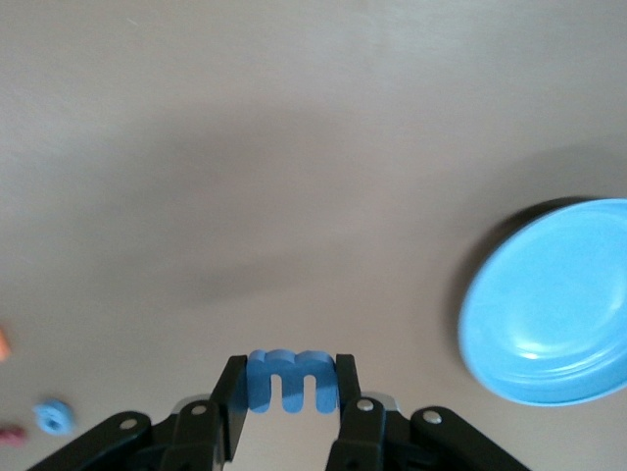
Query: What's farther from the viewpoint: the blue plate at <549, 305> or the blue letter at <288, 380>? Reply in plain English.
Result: The blue plate is further.
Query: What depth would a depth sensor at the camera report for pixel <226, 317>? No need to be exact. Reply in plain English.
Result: 324 mm.
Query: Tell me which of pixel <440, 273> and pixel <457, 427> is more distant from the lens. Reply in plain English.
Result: Looks like pixel <440, 273>.
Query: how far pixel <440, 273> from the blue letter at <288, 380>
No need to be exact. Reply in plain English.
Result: It's about 196 mm.
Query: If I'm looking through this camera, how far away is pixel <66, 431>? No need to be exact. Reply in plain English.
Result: Roughly 361 mm from the viewpoint.
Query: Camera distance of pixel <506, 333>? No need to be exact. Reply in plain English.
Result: Its depth is about 336 mm.
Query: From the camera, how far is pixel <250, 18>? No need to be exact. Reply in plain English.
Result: Close to 244 mm.
